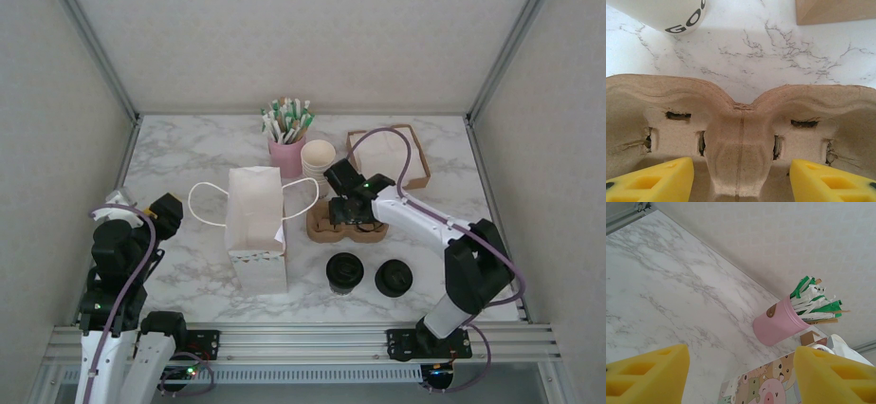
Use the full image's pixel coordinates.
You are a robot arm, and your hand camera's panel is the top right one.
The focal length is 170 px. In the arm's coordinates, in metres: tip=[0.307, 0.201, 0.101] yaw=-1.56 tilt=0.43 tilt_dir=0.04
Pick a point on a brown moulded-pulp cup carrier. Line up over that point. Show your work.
Brown moulded-pulp cup carrier: at (741, 126)
Spot straight below the gripper: (742, 158)
Gap right in the image ~ -0.001 m
Gap up in the image ~ 0.020 m
Image right, in the arm's axes = (cos(yaw), sin(yaw)) = (cos(-1.56), sin(-1.56)) = (0.011, -1.000)
Image up, in the arm's axes = (-sin(yaw), cos(yaw)) = (1.000, 0.011)
Move = gap right * image right + gap up * image up = -0.001 * (0.011, -1.000) + 0.020 * (1.000, 0.011) = (0.020, 0.001) m
New position = tip + move = (0.307, 0.201) + (0.020, 0.001) = (0.327, 0.202) m
Length of the move = sqrt(0.020**2 + 0.001**2) = 0.02002 m
Lined up before the move (within 0.02 m)? 0.02002 >= 0.02, so no
